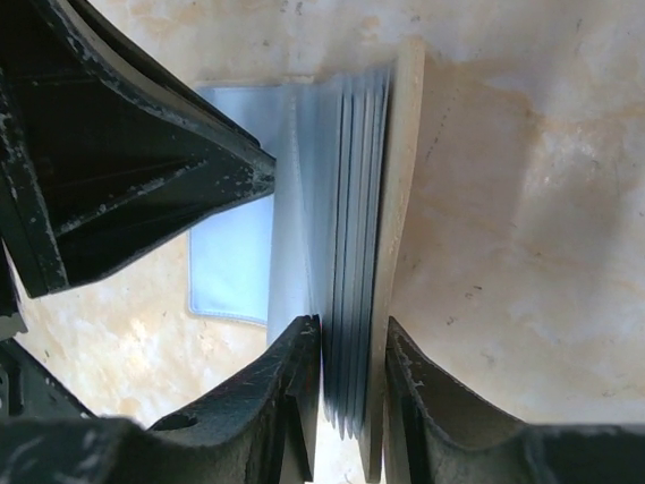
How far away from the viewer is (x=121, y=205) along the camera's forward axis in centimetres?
14.6

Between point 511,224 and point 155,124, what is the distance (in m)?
0.10

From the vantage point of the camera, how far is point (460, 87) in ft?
0.49

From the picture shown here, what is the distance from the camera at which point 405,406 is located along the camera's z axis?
0.09 m

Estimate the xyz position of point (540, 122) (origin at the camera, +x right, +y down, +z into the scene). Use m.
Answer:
(0.062, -0.034, 0.137)

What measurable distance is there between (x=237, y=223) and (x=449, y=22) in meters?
0.12

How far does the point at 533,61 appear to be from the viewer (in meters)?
0.14

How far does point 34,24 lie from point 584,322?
15.3 cm

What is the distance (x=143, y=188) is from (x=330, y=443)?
0.13 metres

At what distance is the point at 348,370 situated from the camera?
13.4cm

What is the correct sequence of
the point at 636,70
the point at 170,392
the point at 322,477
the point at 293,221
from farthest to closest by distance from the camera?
the point at 170,392, the point at 322,477, the point at 293,221, the point at 636,70

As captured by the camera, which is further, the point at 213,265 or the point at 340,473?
the point at 213,265

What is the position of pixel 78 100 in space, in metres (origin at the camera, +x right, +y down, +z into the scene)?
(-0.055, -0.032, 0.115)

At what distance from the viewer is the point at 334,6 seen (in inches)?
6.66

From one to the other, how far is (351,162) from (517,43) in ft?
0.20

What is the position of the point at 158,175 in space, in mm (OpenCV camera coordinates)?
(-47, -19, 144)

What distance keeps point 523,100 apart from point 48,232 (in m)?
0.13

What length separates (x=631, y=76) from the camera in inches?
4.78

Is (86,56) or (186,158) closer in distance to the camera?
(86,56)

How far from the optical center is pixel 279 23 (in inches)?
7.24

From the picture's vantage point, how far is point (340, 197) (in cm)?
13.2

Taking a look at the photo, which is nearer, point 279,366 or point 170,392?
point 279,366

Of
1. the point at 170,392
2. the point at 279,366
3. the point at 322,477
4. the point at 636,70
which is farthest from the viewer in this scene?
the point at 170,392
